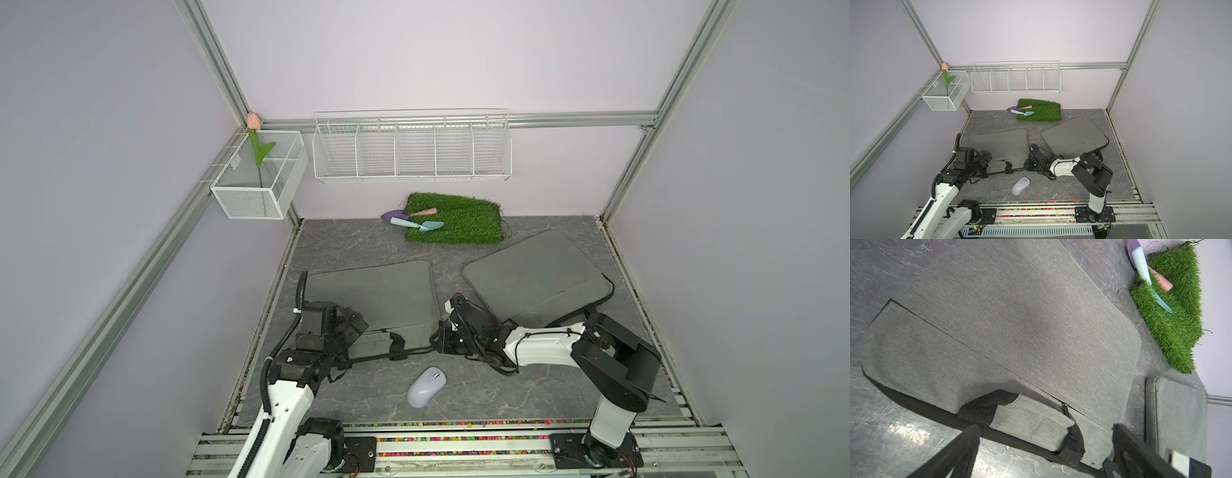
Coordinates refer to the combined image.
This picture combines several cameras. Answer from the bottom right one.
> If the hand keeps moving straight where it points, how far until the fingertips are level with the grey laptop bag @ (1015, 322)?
about 137 millimetres
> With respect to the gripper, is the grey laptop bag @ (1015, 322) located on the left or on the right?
left
